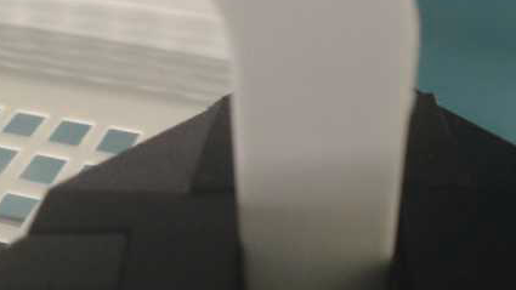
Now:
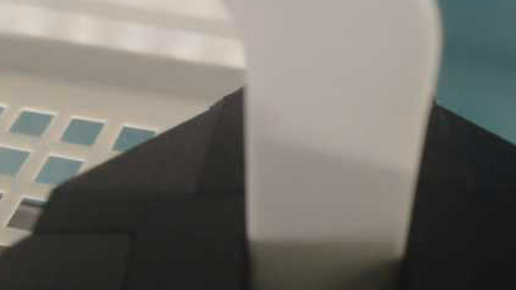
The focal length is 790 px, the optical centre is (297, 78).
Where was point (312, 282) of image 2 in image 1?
moved
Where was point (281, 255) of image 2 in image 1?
moved
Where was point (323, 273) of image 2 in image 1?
moved
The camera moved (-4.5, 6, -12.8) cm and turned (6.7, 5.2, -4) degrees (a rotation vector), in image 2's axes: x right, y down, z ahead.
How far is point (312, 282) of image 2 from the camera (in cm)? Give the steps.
Match in image 1: it moved, so can't triangulate
Estimated depth ≈ 9.4 cm
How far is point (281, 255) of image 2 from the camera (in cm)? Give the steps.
Match in image 1: it moved, so can't triangulate
Estimated depth ≈ 9.2 cm
